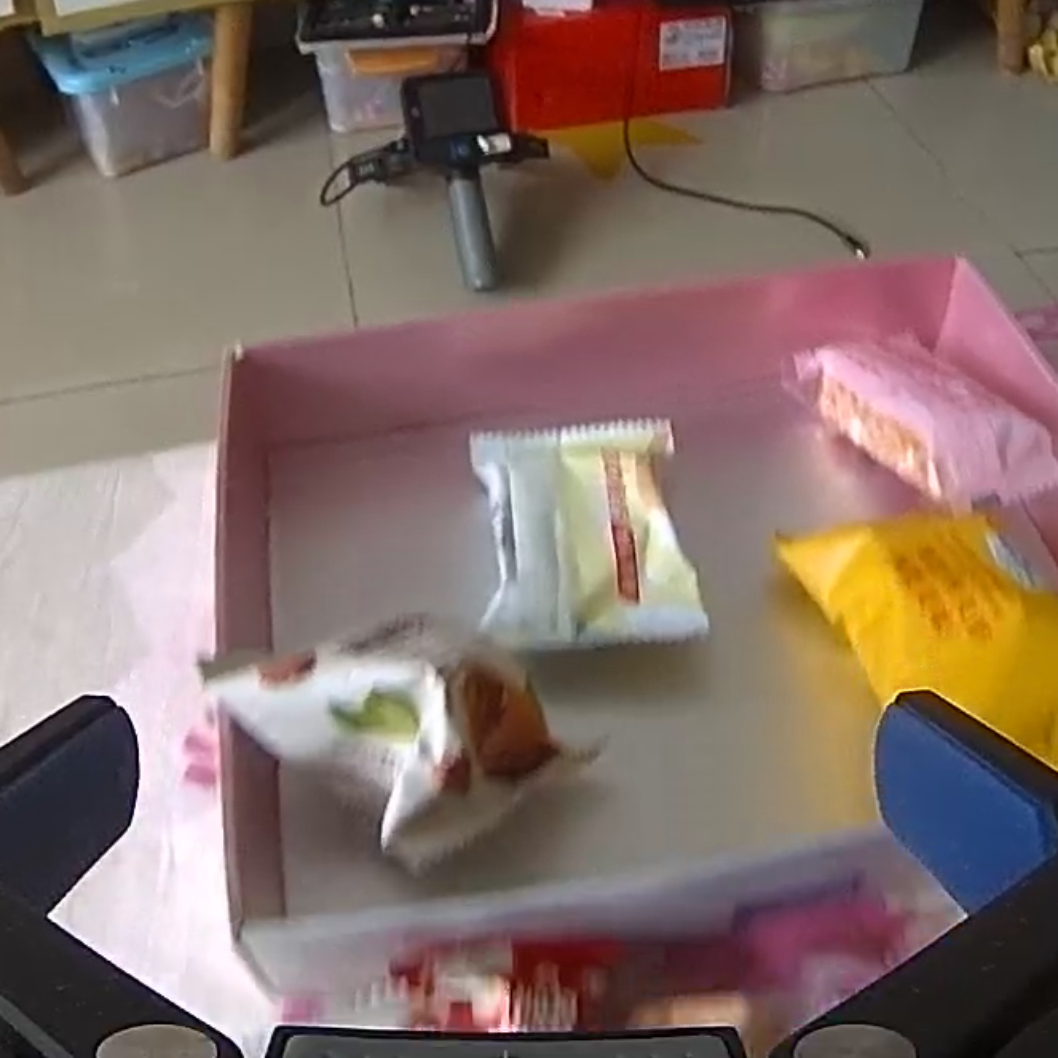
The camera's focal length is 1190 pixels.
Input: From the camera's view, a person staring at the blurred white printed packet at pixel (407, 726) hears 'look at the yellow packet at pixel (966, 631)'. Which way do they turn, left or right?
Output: Right.
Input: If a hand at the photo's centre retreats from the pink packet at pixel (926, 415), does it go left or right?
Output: Left.
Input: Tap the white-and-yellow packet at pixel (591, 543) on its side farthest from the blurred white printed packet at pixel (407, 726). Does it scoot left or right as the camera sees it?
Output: Left.
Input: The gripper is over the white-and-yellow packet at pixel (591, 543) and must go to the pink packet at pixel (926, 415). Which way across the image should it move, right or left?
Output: Right.
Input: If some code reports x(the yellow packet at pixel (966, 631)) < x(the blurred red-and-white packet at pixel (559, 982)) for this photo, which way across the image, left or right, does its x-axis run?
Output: Left.
